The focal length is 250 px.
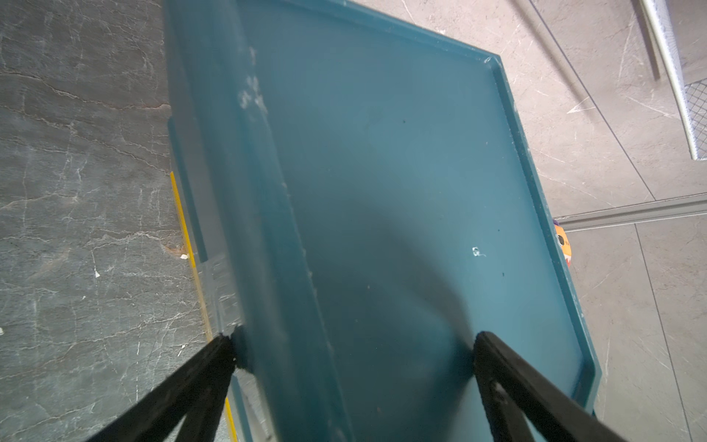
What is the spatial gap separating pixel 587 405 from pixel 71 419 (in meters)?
0.327

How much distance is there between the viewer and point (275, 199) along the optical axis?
62mm

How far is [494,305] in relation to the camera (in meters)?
0.114

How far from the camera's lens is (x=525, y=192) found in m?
0.154

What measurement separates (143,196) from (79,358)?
122 millimetres

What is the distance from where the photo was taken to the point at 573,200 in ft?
2.104

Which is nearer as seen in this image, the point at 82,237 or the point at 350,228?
the point at 350,228

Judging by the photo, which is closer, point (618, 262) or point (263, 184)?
point (263, 184)

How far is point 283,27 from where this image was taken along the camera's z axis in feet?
0.265

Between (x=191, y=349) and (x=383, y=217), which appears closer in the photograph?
(x=383, y=217)

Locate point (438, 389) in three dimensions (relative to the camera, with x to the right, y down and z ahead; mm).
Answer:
(30, 59, 87)

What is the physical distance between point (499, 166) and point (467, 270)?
70 mm

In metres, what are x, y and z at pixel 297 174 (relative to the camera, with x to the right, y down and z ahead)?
(-0.016, -0.010, 0.074)

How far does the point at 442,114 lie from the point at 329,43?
6.4 centimetres

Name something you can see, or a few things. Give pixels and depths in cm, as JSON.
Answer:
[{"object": "cabinet", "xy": [382, 153], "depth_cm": 9.5}]

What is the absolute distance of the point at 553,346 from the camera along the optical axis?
13.4cm

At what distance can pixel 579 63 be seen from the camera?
33.1 cm

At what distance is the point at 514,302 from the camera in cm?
12.2
